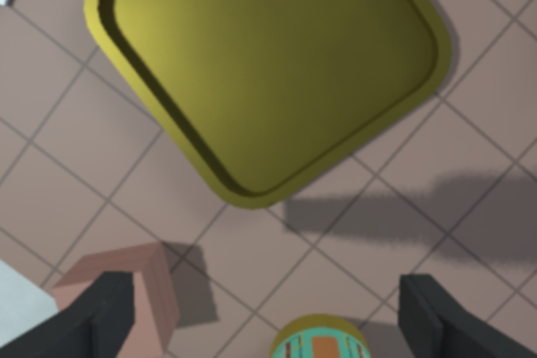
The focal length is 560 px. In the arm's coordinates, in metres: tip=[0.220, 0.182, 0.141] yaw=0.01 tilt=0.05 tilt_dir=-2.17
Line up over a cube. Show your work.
Cube: at (148, 296)
Going straight down, the gripper lands at: (272, 206)
Offset right in the image ≈ -0.051 m
Offset up in the image ≈ -0.029 m
Image right, in the arm's axes = (cos(yaw), sin(yaw)) = (cos(0.01), sin(0.01)) = (1.000, 0.010)
Image up, in the arm's axes = (-sin(yaw), cos(yaw)) = (-0.010, 1.000)
Move = offset right × image right + offset up × image up = -0.051 × (1.000, 0.010) + (-0.029) × (-0.010, 1.000) = (-0.051, -0.030) m
New position = tip + move = (0.220, 0.182) + (-0.051, -0.030) = (0.169, 0.152) m
Distance to move = √((-0.051)² + (-0.030)²) = 0.059 m
Lined up already (within 0.02 m)? 0.059 ≥ 0.02, so no
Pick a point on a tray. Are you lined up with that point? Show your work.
Tray: at (268, 20)
Going straight down, the gripper lands at: (272, 206)
Offset right in the image ≈ -0.002 m
Offset up in the image ≈ 0.085 m
Image right, in the arm's axes = (cos(yaw), sin(yaw)) = (cos(0.01), sin(0.01)) = (1.000, 0.010)
Image up, in the arm's axes = (-sin(yaw), cos(yaw)) = (-0.010, 1.000)
Move = offset right × image right + offset up × image up = -0.002 × (1.000, 0.010) + 0.085 × (-0.010, 1.000) = (-0.003, 0.085) m
New position = tip + move = (0.220, 0.182) + (-0.003, 0.085) = (0.217, 0.267) m
Distance to move = √((-0.003)² + 0.085²) = 0.085 m
Lined up (within 0.02 m)? 0.085 ≥ 0.02, so no
